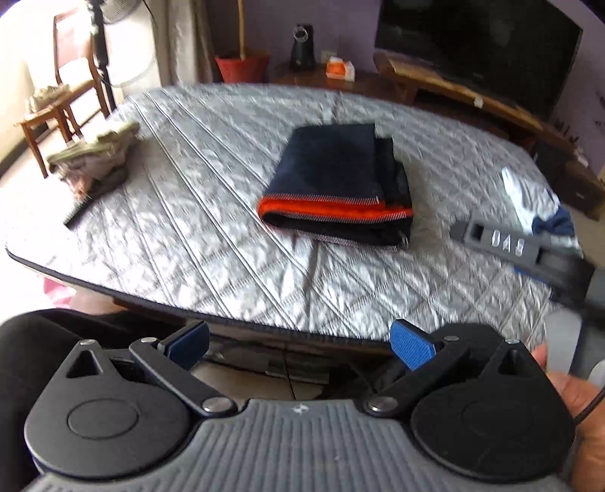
1. how much deeper in the frame is pixel (190,75) than pixel (142,236)
Use a full sentence.
The difference in camera distance, pixel (190,75) minus pixel (142,236), is 67.1 cm.
2. How far does the camera sit from pixel (502,166)? Use a full sentence.
Measured from the camera, pixel (502,166) is 50.9 cm away.
3. checking depth order, pixel (488,75) or pixel (80,360) nearer the camera? Use a full sentence.
Weighing pixel (488,75) against pixel (80,360) for camera distance, the nearer is pixel (80,360).
